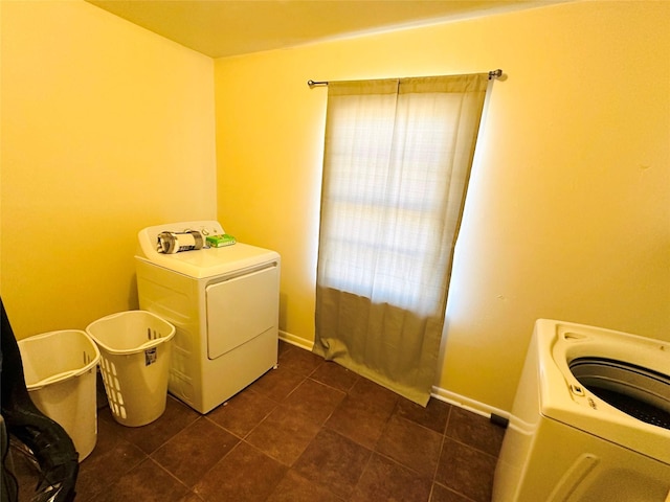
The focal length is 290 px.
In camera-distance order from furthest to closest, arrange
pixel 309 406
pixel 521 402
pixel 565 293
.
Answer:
pixel 309 406 > pixel 565 293 > pixel 521 402

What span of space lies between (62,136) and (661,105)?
3013mm

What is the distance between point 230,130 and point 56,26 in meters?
1.11

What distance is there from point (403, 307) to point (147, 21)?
2.46m

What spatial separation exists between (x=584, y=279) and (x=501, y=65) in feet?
3.94

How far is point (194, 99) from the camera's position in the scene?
2.32 meters

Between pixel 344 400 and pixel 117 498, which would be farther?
pixel 344 400

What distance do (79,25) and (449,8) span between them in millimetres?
2032

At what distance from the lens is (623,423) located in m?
0.72

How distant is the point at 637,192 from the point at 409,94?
3.99 ft

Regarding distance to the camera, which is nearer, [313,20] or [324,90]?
[313,20]

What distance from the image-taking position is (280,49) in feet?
6.94

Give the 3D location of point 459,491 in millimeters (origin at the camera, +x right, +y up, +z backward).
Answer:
(594, -1151, -1385)

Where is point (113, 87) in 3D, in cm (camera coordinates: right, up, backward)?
(-140, 104, -183)

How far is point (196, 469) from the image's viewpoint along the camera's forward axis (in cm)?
140

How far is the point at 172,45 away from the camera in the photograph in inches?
82.3

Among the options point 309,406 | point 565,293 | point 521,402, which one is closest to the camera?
point 521,402

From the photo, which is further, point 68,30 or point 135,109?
point 135,109

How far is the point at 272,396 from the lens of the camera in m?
1.90

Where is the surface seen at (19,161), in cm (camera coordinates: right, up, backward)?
(-167, 47, -153)

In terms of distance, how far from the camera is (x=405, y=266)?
6.15 ft

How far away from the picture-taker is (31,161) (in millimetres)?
1568

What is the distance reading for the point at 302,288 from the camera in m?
2.41
